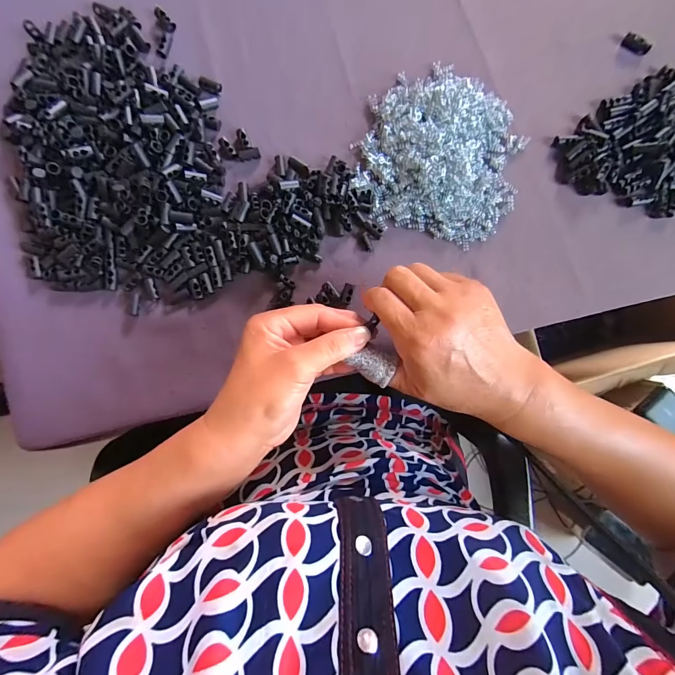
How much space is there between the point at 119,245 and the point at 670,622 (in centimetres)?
47.6

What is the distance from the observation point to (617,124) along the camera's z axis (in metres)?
0.322

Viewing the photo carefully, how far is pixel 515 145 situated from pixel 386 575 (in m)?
0.357

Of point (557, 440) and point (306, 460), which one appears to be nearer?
point (557, 440)

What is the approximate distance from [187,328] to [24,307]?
13.7 centimetres

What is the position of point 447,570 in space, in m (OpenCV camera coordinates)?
(0.063, 0.134, 0.205)

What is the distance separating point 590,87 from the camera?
0.332m

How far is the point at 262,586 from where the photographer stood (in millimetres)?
187

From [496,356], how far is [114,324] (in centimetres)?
31.0

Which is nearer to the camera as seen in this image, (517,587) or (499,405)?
(517,587)

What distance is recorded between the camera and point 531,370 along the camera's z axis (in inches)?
9.69

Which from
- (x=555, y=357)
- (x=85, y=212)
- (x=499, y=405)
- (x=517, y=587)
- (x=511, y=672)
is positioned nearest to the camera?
(x=511, y=672)

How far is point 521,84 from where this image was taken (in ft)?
1.083

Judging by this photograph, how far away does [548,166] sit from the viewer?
32.7 centimetres

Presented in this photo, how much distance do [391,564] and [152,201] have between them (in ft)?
1.054

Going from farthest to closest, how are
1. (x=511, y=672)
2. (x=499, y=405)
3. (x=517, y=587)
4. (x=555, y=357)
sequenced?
1. (x=555, y=357)
2. (x=499, y=405)
3. (x=517, y=587)
4. (x=511, y=672)

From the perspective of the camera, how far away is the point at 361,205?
1.037 ft

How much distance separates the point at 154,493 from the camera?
0.224m

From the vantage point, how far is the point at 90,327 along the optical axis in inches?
12.13

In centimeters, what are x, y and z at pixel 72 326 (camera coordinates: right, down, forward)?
(-22.8, -0.9, 30.7)

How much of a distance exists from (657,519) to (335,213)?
33.4cm

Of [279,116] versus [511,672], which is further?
[279,116]

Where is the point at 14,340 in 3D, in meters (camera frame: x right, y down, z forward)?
(-0.278, 0.003, 0.306)
